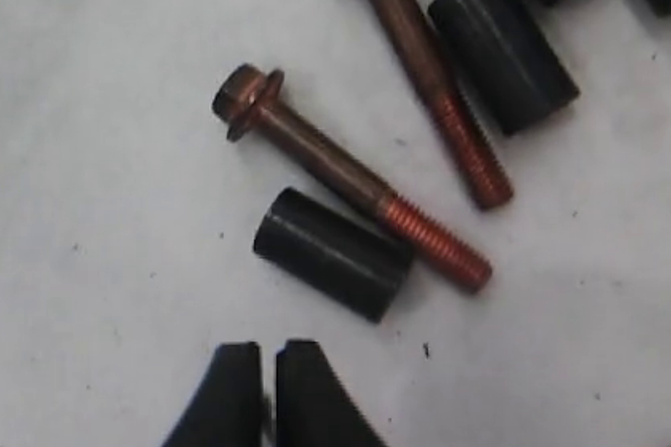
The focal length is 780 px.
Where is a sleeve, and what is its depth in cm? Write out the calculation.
Position in the image: (331, 254)
Edges: (266, 212), (398, 290)
Span in pixels = √((398 − 266)² + (290 − 212)²) = 153 px
Physical span ≈ 3.3 cm
Distance from the camera = focal length × physical span ÷ span in pixels = 780 × 3.3 ÷ 153 = 16.8 cm
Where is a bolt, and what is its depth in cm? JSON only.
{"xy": [347, 178], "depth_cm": 17.7}
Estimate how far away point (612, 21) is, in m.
0.17
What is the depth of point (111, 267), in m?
0.20
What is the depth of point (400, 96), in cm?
18.3
